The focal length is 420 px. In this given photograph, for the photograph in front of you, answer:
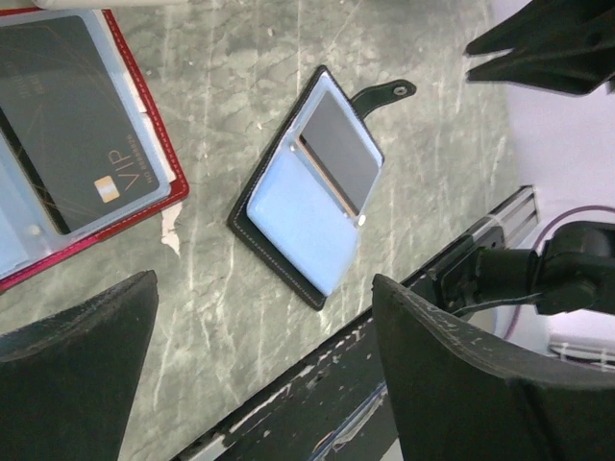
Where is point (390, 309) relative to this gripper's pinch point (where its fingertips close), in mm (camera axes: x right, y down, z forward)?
(41, 6, -22)

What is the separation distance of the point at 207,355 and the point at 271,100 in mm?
171

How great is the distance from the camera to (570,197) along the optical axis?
0.690 metres

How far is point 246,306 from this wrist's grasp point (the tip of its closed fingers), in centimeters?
11.7

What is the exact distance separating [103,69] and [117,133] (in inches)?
1.17

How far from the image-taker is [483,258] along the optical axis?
0.487m

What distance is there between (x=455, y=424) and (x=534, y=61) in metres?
0.282

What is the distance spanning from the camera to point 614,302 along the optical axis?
0.399 metres

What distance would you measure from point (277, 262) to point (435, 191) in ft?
0.830

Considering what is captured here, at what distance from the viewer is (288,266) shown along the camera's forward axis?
0.278 meters

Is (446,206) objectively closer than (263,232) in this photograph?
No

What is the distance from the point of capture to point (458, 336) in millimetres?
91

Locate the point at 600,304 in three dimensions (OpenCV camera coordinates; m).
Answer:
(0.276, 0.071, 0.407)

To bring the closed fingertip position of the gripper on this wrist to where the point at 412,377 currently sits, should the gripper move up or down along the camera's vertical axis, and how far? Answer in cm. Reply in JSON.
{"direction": "down", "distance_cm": 1.9}

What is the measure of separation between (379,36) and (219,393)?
33.3cm

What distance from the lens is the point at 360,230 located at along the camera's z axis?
35.2 cm

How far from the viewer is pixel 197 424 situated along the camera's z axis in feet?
0.753

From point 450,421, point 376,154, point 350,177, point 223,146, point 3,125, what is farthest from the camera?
point 376,154

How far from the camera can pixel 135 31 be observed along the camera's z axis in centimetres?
21.2

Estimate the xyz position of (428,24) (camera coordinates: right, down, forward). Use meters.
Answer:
(0.132, -0.227, 0.464)

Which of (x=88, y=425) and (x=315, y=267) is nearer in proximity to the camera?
(x=88, y=425)

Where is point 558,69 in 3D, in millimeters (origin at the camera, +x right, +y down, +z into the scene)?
(168, -108, 288)

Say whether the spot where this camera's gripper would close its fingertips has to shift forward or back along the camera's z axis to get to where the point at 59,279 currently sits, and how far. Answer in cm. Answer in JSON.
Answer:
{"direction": "forward", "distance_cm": 3.1}

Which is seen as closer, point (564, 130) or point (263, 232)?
point (263, 232)

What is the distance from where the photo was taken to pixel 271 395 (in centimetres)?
27.1

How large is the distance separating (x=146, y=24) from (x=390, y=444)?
1.206ft

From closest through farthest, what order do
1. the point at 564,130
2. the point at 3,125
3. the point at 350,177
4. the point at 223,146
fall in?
the point at 3,125 → the point at 223,146 → the point at 350,177 → the point at 564,130
